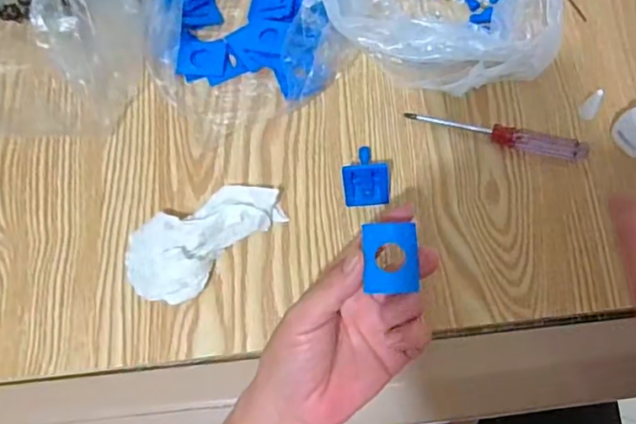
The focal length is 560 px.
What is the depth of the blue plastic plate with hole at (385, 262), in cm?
32.3
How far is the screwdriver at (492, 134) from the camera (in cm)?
46.5
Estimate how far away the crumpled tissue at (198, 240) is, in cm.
42.6
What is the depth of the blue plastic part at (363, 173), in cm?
44.0
